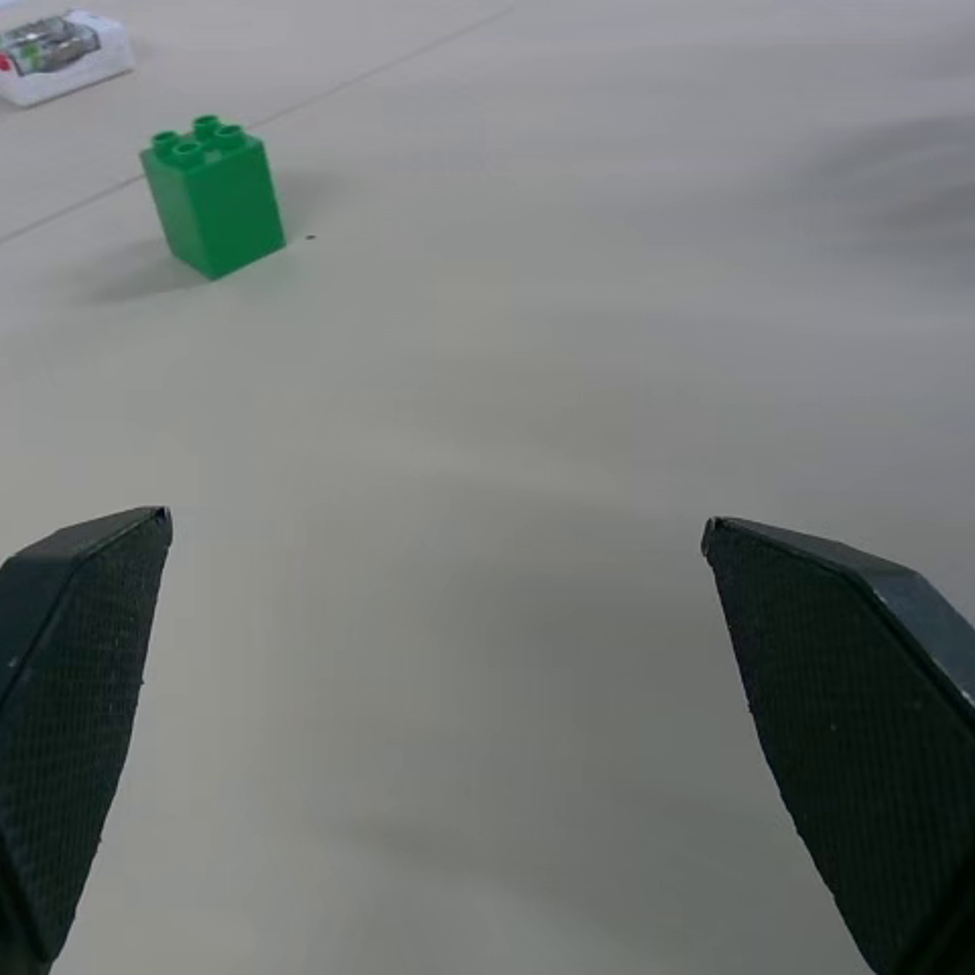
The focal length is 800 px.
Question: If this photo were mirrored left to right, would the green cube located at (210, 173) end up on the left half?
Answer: no

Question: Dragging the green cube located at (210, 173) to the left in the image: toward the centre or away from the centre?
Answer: away from the centre

